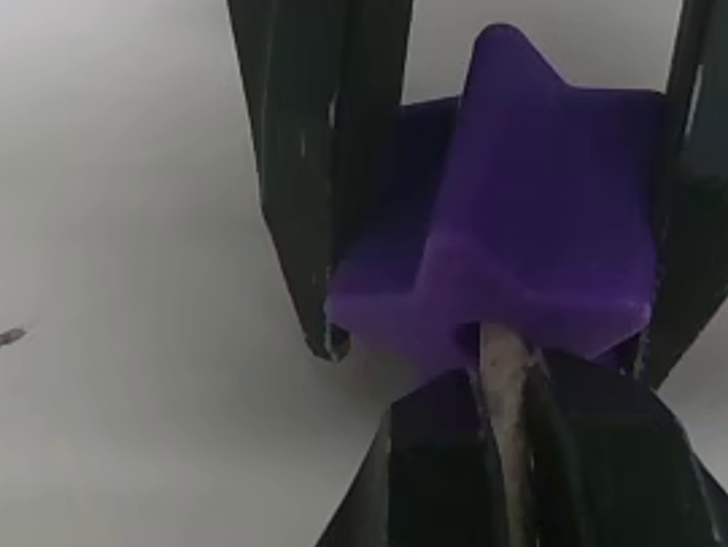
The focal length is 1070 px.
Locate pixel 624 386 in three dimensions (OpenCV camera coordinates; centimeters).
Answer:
(2.1, 0.9, 8.4)

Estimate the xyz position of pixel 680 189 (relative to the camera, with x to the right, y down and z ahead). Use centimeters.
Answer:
(2.8, -0.7, 9.4)

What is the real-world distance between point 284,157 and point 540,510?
0.043m

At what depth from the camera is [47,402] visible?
0.125 m

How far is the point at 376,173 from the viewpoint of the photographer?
109 mm

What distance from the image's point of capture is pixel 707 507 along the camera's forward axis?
68 mm

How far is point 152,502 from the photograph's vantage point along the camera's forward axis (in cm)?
11.4

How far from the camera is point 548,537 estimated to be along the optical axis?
0.241ft

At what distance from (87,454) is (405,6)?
6.0cm

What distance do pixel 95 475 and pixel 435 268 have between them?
1.86 inches

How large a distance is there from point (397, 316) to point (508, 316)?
0.038ft

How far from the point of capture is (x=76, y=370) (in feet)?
0.416

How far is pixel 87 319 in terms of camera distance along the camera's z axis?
13.1 centimetres

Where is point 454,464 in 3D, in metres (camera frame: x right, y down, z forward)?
(0.006, 0.013, 0.073)

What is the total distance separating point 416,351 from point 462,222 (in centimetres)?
1.6

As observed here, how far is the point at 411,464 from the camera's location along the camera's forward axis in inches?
2.88

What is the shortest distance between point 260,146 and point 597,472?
50 millimetres

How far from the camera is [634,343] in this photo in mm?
100
